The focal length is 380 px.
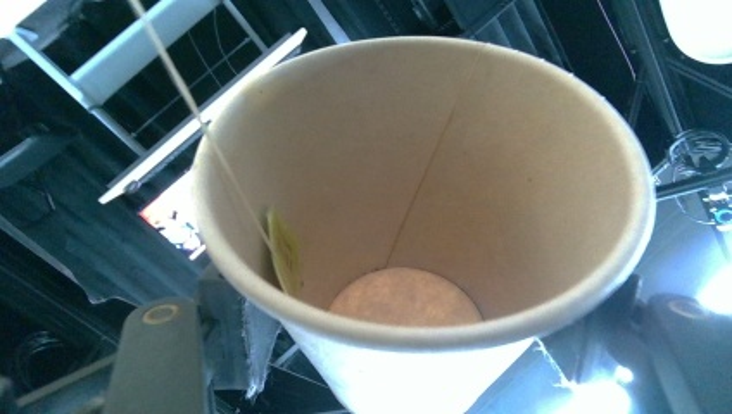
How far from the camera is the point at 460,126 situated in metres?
0.100

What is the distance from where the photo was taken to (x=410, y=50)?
0.292 ft

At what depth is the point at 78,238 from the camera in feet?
6.673

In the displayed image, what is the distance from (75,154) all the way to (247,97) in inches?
93.32

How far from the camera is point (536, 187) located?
0.292 feet

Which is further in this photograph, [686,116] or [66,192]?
[66,192]

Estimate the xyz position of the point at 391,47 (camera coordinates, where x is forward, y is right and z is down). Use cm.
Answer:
(8.8, 0.6, -3.8)

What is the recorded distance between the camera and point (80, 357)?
1114 mm

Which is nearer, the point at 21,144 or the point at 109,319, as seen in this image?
the point at 109,319

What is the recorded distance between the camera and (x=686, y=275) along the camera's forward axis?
2423 millimetres

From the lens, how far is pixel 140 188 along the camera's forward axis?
6.460ft

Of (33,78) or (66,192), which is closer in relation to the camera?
(33,78)

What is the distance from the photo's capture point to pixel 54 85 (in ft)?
5.946

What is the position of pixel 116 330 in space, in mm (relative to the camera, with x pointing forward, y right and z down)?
(1147, -767, 382)

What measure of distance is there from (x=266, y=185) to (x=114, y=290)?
2558 millimetres

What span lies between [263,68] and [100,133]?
3.453ft

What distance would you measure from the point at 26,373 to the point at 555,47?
2.566 m

